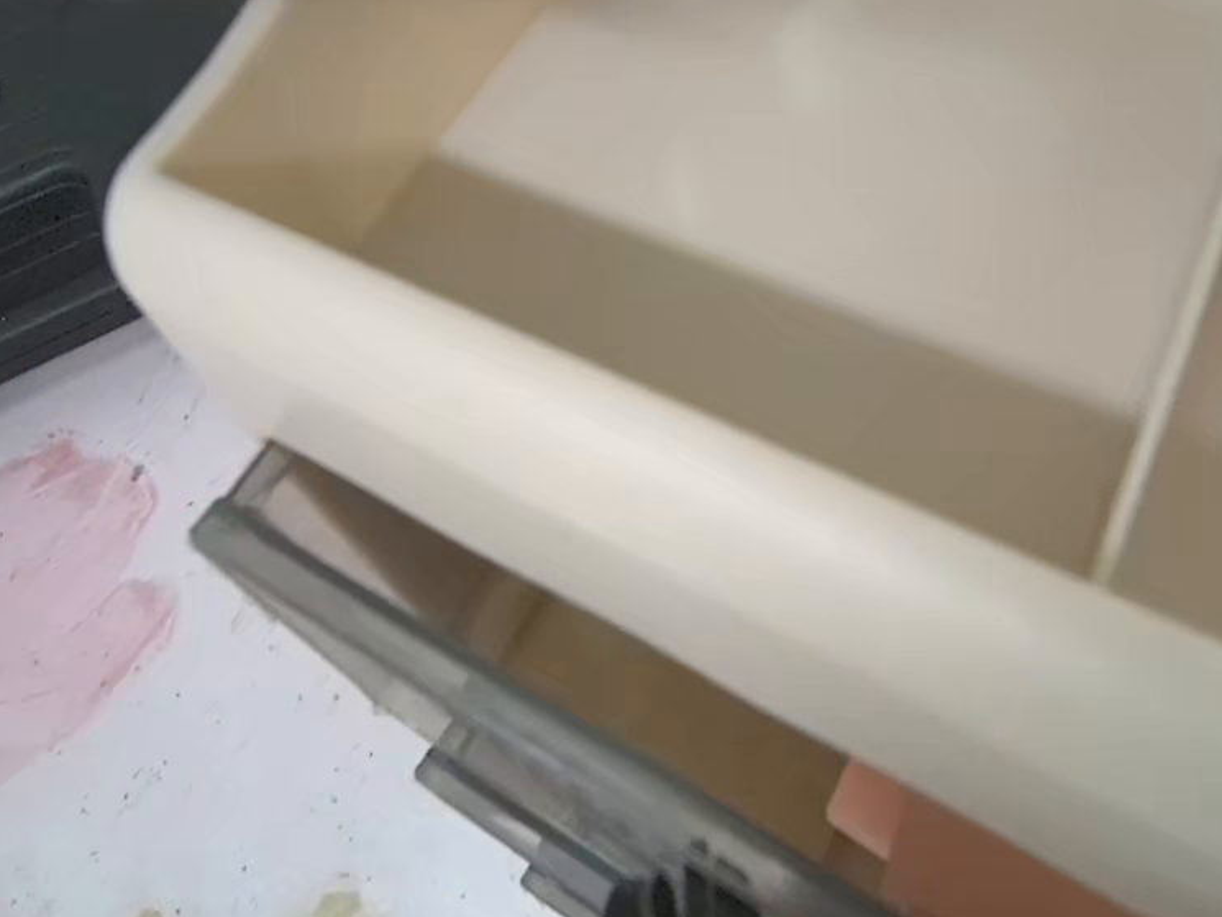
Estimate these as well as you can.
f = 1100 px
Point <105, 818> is 0.0cm above the tabletop.
